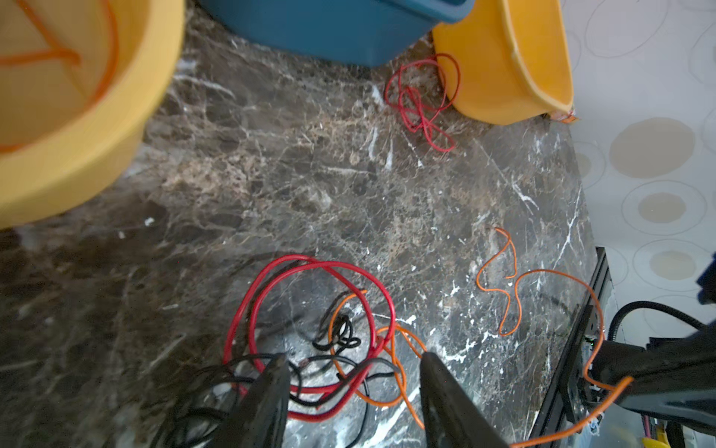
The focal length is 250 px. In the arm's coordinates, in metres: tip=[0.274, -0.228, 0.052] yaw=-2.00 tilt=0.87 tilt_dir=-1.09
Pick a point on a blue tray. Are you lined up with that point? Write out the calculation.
Blue tray: at (329, 30)
Where the gripper would land if it went straight down: (302, 343)
Error right in the image ≈ -0.007 m (measured in the arm's xy plane; from this camera angle, the point appears right of the landing spot)
Error up in the image ≈ 0.141 m
Image right, in the arm's axes = (cos(yaw), sin(yaw)) = (cos(-2.00), sin(-2.00)) = (-0.416, -0.909)
Image up, in the arm's axes = (-sin(yaw), cos(yaw)) = (0.909, -0.416)
Move = error right * image right + error up * image up = -0.007 * (-0.416, -0.909) + 0.141 * (0.909, -0.416) = (0.131, -0.052) m
New position = tip + move = (0.274, -0.228) + (0.131, -0.052) = (0.405, -0.280) m
Distance to move = sqrt(0.131^2 + (-0.052)^2) = 0.141 m
Lined up (within 0.02 m)? 0.141 >= 0.02, so no
